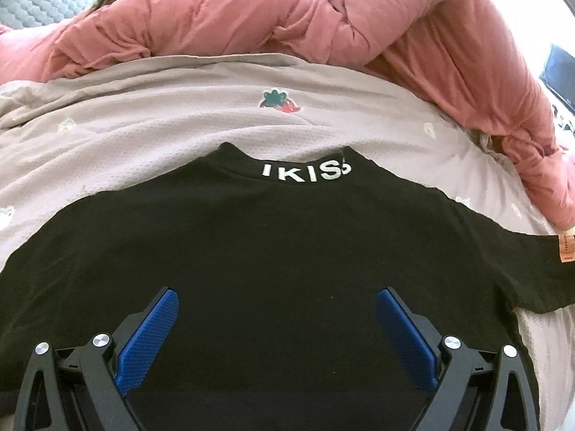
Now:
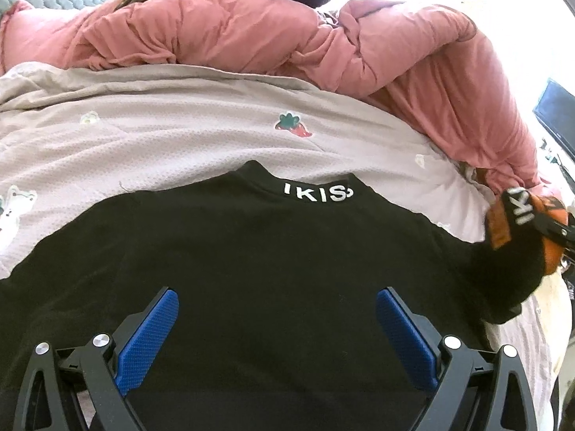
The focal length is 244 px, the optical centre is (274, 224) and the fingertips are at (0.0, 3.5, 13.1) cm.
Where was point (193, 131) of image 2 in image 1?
[163, 121]
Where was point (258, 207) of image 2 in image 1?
[231, 194]
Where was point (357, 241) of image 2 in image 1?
[356, 225]
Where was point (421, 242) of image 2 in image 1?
[437, 220]
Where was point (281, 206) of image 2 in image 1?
[261, 190]
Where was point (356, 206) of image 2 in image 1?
[354, 183]
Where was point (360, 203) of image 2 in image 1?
[359, 179]
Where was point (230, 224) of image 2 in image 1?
[194, 219]
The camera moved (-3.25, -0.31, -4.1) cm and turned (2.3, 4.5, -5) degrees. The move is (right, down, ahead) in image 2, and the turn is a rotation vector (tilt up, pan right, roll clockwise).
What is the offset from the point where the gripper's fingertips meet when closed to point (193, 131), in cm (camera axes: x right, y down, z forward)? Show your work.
Match in image 1: (163, 121)
Lens distortion: too large to triangulate
Depth ≈ 26.4 cm
Right of the camera ≈ -9.6 cm
Down from the camera ≈ -11.1 cm
From the fingertips = (right, down, depth) − fingertips = (-9.6, -11.1, 26.4) − (0.0, 3.5, 13.1) = (-9.6, -14.6, 13.3) cm
Would the fingertips close on that exact spot? no
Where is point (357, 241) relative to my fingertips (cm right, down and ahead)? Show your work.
Match in image 1: (356, 225)
Lens distortion: small
Without the rotation = (356, 225) rotated by (-2.3, -4.5, 5) degrees = (334, 241)
Parallax in x = 334 − 357 = -23 px
Pixels from centre = 334 − 274 = 60 px
Depth = (focal length × move right − pixels from centre × move ahead) ÷ parallax = (244 × (-3.25) − 60 × (-4.1)) ÷ (-23) = (-793 − (-246)) ÷ (-23) = -547 ÷ (-23) = 23.8 cm
Right of the camera ≈ 8.5 cm
Down from the camera ≈ 1.8 cm
From the fingertips = (right, down, depth) − fingertips = (8.5, 1.8, 23.8) − (0.0, 3.5, 13.1) = (8.5, -1.7, 10.7) cm
Would the fingertips close on that exact spot? no
